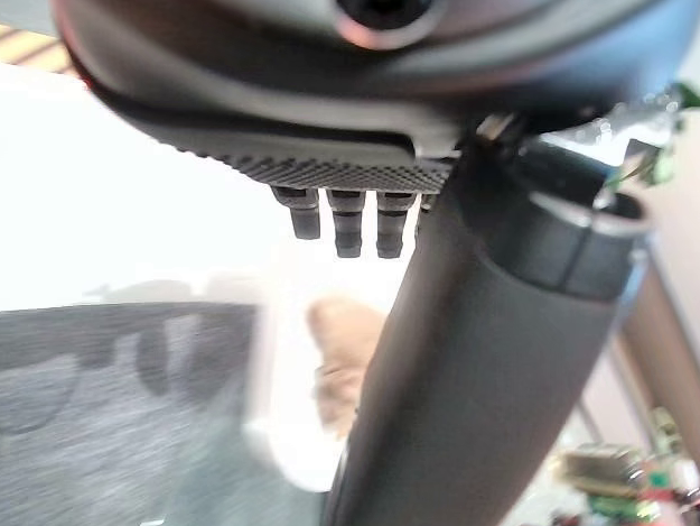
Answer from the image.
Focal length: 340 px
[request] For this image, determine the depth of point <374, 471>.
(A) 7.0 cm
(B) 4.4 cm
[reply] (A) 7.0 cm
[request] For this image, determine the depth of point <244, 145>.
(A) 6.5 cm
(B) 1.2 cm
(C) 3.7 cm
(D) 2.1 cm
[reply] (A) 6.5 cm
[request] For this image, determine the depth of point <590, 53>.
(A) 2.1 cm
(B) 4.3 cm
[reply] (B) 4.3 cm
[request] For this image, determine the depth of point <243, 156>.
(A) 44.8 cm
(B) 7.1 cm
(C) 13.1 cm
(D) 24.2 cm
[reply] (B) 7.1 cm
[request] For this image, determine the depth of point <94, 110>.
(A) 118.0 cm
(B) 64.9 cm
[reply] (B) 64.9 cm
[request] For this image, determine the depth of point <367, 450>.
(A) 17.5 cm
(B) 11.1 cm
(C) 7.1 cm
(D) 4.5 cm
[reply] (C) 7.1 cm
